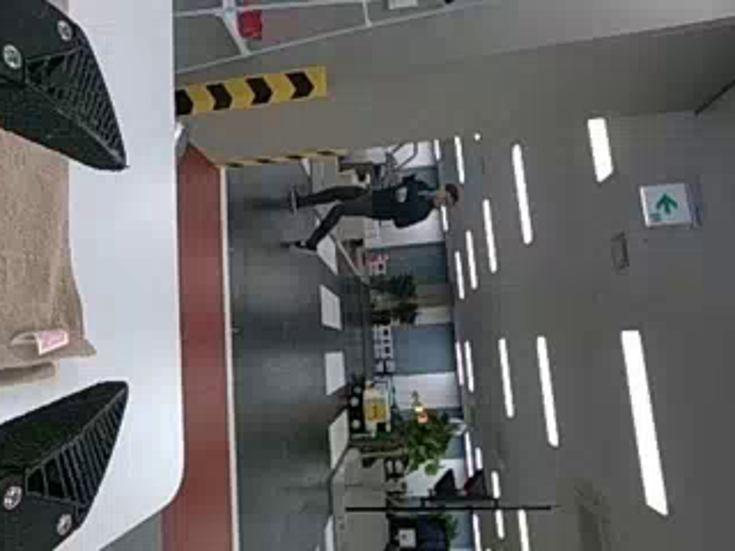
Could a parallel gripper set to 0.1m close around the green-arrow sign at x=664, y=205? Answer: No
